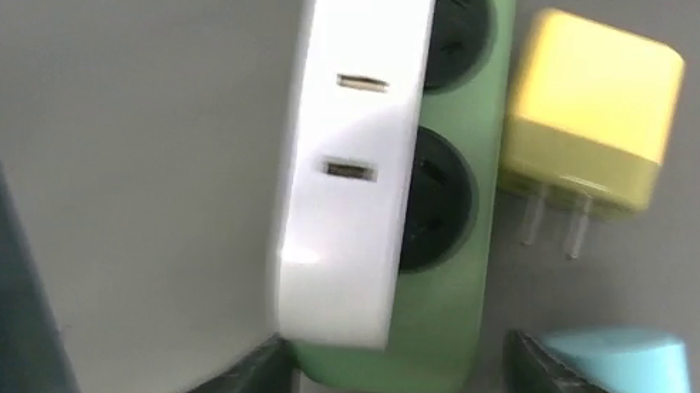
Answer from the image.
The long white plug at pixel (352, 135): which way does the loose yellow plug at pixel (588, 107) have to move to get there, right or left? Left
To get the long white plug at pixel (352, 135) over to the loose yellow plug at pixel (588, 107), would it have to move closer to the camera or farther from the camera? Farther
